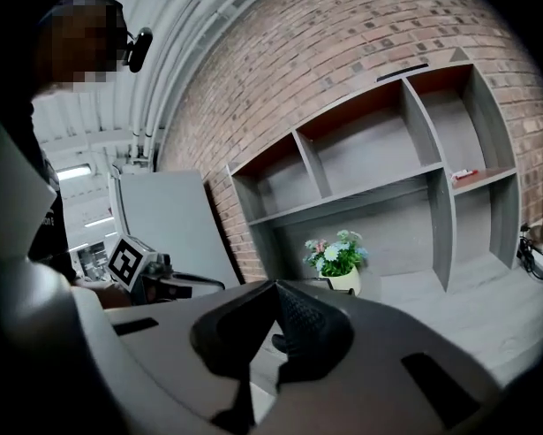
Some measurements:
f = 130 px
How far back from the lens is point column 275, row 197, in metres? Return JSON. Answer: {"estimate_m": 0.588}
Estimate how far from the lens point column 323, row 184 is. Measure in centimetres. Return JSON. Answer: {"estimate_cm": 38.2}
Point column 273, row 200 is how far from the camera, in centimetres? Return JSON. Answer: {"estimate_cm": 59.9}
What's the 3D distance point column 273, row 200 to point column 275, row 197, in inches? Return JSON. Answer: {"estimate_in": 0.7}
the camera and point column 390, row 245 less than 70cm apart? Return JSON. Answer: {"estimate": true}
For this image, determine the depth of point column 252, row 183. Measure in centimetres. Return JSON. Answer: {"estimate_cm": 60.8}
